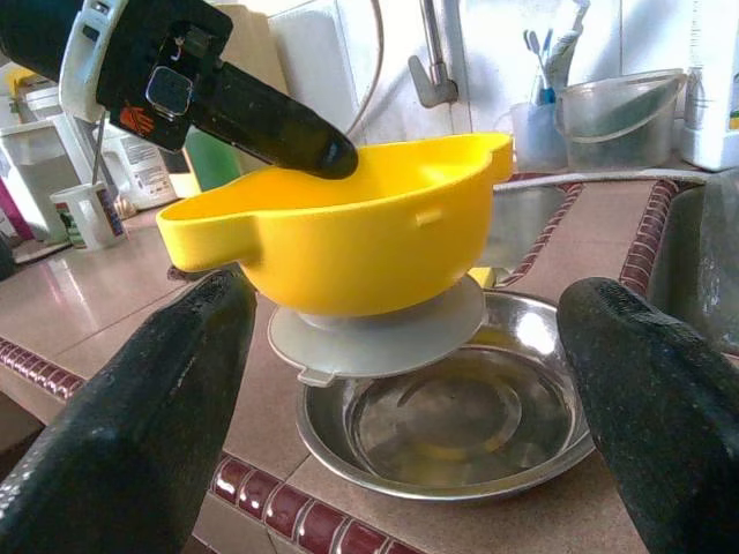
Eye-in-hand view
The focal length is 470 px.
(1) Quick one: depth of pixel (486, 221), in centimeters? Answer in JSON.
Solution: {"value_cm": 16.6}
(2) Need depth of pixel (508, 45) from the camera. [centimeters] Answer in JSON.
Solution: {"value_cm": 56.9}
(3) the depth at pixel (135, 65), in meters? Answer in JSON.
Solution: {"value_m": 0.165}
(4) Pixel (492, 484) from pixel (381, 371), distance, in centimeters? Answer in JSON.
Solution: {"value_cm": 5.4}
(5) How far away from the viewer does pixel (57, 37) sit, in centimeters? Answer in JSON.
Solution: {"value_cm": 16.0}
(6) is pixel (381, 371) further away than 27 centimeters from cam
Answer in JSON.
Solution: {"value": false}
